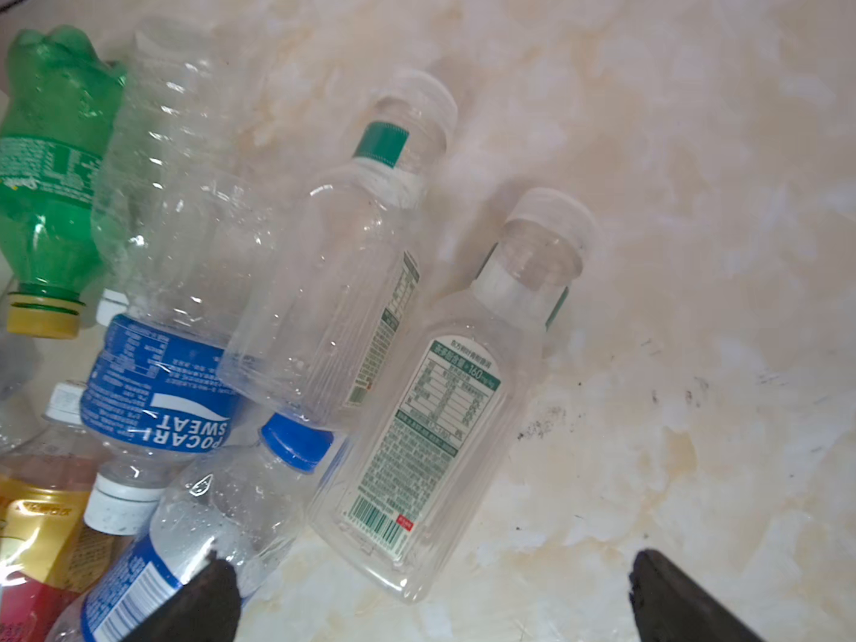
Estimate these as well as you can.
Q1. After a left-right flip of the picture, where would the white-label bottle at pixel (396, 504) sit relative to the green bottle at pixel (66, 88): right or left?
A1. left

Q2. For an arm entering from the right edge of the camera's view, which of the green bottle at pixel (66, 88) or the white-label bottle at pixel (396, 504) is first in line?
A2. the white-label bottle

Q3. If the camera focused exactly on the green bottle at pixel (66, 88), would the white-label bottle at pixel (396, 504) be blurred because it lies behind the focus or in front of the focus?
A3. in front of the focus

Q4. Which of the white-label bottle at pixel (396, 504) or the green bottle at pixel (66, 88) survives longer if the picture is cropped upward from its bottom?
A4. the green bottle

